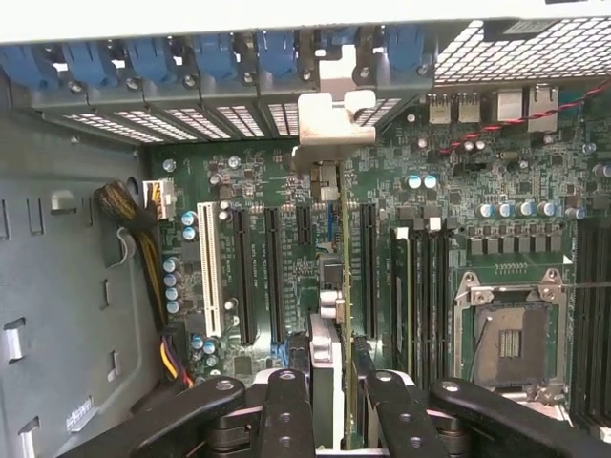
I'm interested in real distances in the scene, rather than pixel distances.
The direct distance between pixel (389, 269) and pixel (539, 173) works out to 116 mm.
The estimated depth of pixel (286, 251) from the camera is 247 mm.
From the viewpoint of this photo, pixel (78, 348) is 167 mm away.
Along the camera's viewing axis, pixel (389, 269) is 248 mm out.
